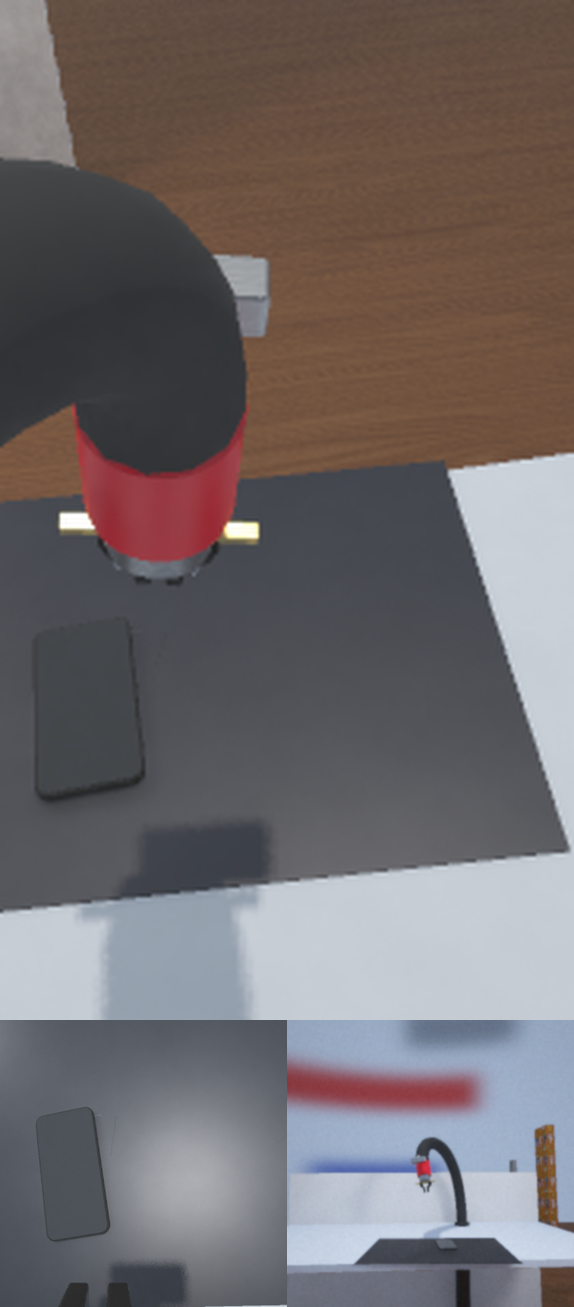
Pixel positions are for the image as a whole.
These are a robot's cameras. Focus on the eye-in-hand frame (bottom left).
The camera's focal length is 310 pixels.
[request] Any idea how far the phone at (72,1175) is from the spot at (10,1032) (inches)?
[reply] roughly 8.5 inches
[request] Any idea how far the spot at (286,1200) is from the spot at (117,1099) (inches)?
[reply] roughly 8.6 inches
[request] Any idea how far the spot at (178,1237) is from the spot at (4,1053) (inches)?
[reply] roughly 12.6 inches
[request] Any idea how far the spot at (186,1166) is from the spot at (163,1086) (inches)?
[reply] roughly 3.9 inches
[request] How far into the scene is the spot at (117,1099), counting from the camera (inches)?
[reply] roughly 14.3 inches
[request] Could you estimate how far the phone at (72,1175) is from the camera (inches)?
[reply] roughly 13.5 inches
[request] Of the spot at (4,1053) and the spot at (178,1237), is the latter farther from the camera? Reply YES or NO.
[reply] NO
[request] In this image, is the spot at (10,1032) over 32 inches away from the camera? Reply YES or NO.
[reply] NO
